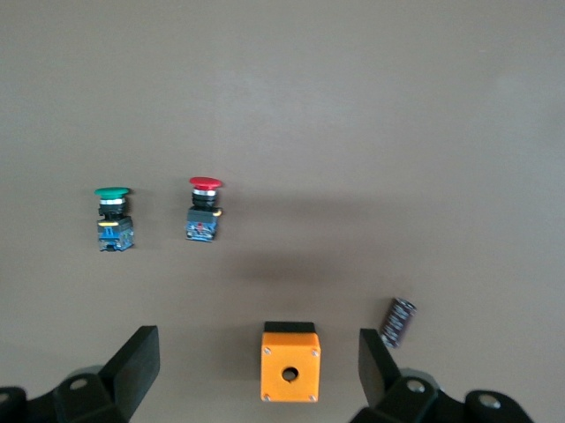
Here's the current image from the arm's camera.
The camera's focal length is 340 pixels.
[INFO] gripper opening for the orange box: 7.3 centimetres
